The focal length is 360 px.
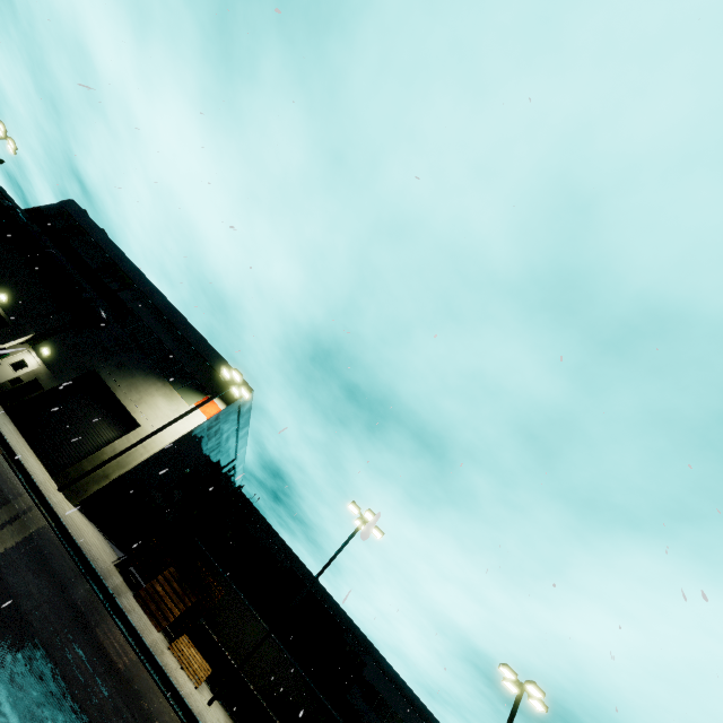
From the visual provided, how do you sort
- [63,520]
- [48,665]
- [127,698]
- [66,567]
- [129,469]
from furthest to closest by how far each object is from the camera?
[129,469], [63,520], [66,567], [127,698], [48,665]

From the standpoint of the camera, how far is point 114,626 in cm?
1083

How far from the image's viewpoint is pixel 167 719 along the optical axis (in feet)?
30.6

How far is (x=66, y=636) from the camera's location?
6953mm

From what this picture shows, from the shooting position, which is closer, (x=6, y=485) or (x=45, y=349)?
(x=6, y=485)

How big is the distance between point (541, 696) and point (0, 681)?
69.4ft

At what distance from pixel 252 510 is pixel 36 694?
38.5 metres

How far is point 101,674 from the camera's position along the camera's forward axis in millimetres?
7246

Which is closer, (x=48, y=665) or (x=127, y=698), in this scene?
(x=48, y=665)

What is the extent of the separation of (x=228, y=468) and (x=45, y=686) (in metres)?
28.7

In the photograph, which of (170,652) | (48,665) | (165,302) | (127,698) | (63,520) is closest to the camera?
(48,665)

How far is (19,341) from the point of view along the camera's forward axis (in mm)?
21906

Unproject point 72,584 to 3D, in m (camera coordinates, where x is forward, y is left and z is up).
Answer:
(9.80, 7.82, -6.05)

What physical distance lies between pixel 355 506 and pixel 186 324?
17200mm

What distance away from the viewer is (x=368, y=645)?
36.3 meters

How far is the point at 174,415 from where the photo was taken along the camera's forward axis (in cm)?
2212

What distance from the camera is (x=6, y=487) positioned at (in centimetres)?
1035

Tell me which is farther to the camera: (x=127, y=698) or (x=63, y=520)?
(x=63, y=520)

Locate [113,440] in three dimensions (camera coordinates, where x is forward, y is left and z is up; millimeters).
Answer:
(20609, 14137, -4476)

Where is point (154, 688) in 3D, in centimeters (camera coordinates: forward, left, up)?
(1013, 581, -917)

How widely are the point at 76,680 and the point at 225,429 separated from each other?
20812 mm

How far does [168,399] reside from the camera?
2259 centimetres

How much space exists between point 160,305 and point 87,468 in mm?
11976
